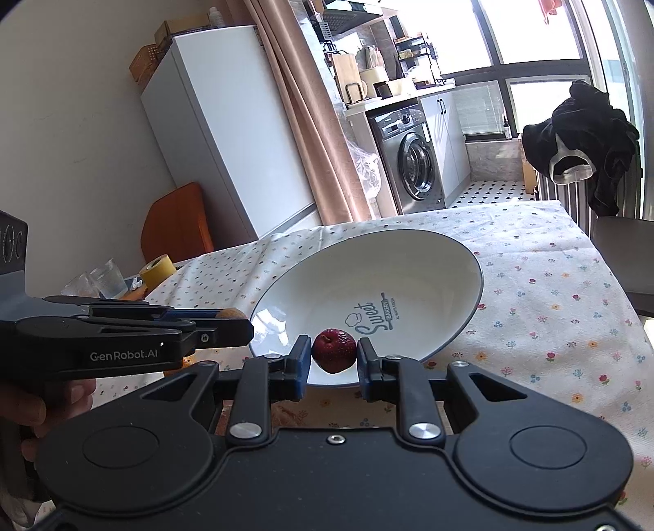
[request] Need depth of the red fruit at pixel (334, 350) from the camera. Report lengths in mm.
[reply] 129
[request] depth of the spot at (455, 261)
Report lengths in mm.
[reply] 255
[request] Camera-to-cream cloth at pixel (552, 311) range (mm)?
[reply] 198
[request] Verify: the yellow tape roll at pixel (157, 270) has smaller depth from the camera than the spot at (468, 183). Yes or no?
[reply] yes
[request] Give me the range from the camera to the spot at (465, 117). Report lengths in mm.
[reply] 2304
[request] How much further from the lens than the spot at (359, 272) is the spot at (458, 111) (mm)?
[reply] 1953
